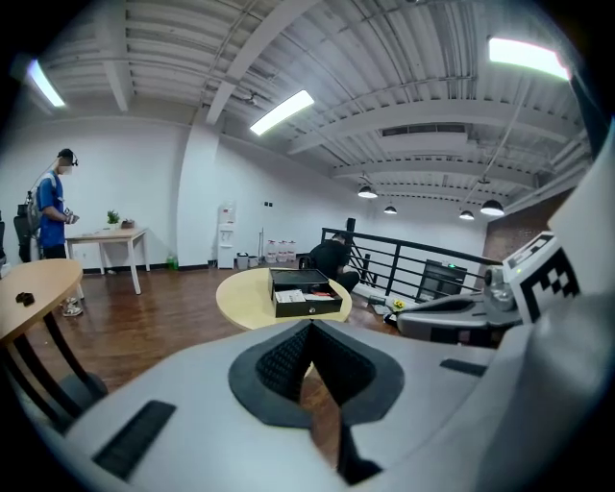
Guess how far the surface at x=381, y=147 is from the lens.

About 2.69 metres.

Which is farther out, the surface at x=379, y=209 or the surface at x=252, y=189?

The surface at x=379, y=209.

Is the surface at x=260, y=264 nearer than 5 metres to the camera or not? Yes or no?

Yes.

